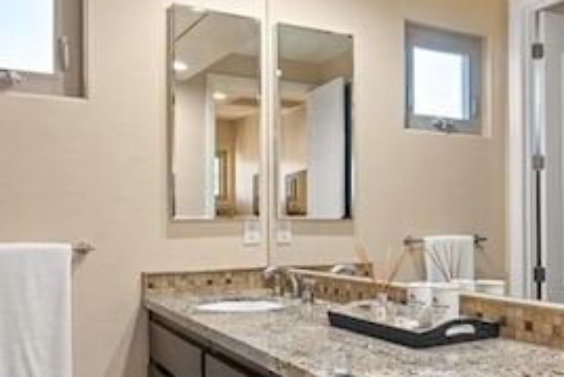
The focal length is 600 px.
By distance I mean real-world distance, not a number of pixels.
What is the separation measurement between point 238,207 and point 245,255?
22 centimetres

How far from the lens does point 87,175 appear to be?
2.41 meters

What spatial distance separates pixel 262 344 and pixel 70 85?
1494 millimetres

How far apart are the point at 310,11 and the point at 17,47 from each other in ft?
3.63

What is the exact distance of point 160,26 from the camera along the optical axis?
2.57 meters

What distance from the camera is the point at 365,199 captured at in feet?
6.75

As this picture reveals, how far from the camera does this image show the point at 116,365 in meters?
2.42

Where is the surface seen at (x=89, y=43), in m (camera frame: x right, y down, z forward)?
(-0.72, -0.55, 2.44)

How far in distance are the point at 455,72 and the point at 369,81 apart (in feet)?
1.39

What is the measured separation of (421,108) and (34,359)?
5.21 feet

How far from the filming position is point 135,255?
2.47 m

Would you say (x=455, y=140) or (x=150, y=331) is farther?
(x=150, y=331)

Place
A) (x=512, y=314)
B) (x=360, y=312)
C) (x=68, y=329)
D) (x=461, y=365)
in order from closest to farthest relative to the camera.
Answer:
(x=461, y=365)
(x=512, y=314)
(x=360, y=312)
(x=68, y=329)

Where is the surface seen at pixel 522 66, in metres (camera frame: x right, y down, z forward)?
(0.60, -0.30, 1.46)

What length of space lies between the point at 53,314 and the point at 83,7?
1177mm

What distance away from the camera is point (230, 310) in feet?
6.97

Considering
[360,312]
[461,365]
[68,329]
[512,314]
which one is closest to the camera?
[461,365]

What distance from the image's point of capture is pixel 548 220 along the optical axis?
1.38 meters

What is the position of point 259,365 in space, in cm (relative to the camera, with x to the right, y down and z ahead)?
(-4, 40, 136)

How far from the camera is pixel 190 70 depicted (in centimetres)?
259

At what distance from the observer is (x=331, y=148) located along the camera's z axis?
7.43 ft

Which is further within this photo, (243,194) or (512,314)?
(243,194)

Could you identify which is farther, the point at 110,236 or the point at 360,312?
the point at 110,236
